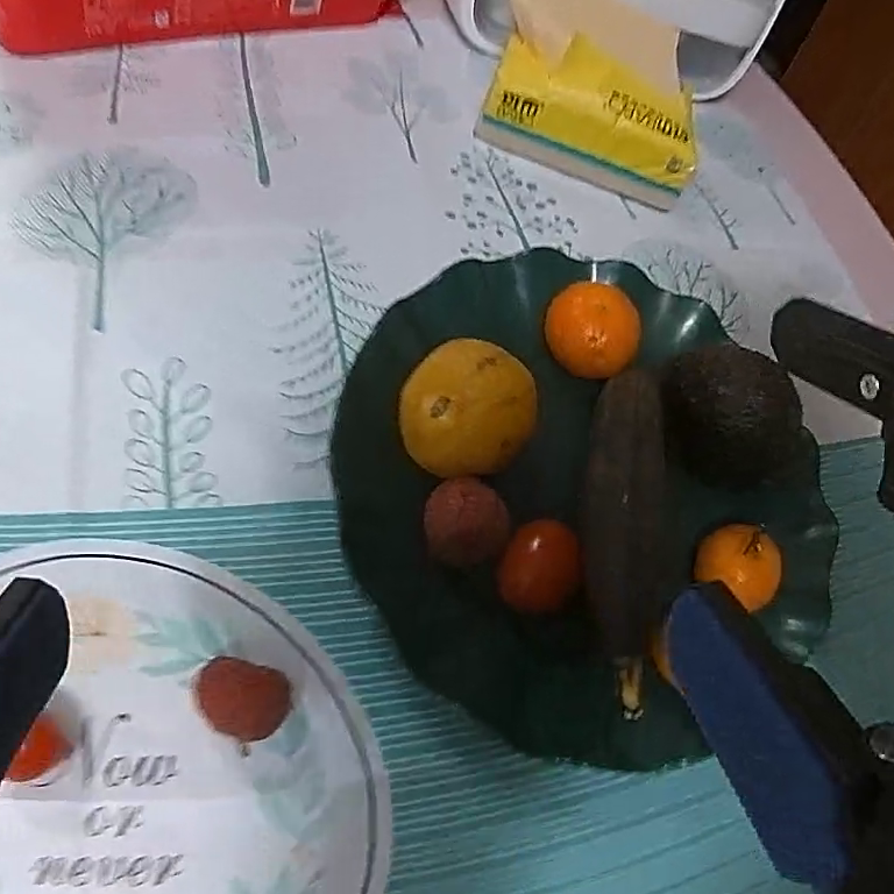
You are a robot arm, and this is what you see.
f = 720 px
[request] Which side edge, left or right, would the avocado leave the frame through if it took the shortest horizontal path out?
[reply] right
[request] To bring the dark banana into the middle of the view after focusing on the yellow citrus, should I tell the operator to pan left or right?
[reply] right
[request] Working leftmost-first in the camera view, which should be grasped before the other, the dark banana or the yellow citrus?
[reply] the yellow citrus
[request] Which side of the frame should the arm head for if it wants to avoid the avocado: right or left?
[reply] left
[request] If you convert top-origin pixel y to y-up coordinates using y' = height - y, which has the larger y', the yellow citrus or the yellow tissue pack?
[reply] the yellow tissue pack
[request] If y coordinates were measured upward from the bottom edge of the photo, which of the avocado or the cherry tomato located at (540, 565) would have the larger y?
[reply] the avocado
